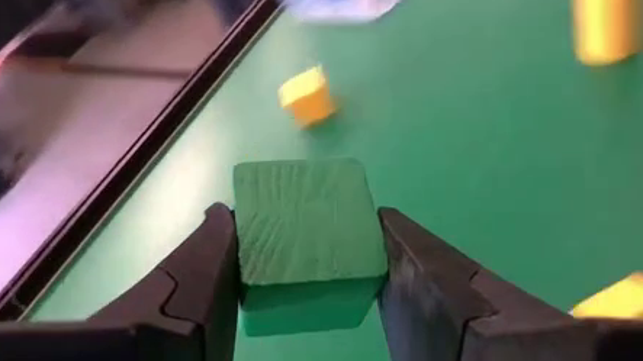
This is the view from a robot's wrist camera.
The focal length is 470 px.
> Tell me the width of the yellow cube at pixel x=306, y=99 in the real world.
Maybe 36 millimetres.
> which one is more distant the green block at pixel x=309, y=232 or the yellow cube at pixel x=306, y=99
Looks like the yellow cube.
